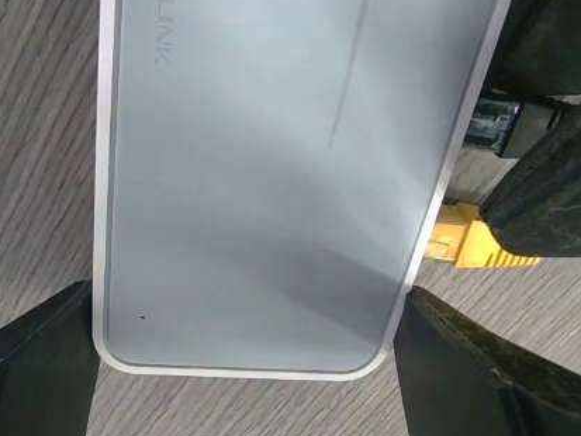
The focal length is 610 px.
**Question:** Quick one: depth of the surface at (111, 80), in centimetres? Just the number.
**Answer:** 10.3

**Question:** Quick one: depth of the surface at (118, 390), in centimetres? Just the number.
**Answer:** 17.0

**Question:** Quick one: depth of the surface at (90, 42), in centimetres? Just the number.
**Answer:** 12.0

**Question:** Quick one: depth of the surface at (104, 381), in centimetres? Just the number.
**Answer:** 16.8

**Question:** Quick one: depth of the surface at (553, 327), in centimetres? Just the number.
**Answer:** 18.2

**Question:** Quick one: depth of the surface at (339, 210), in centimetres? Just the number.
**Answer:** 12.3

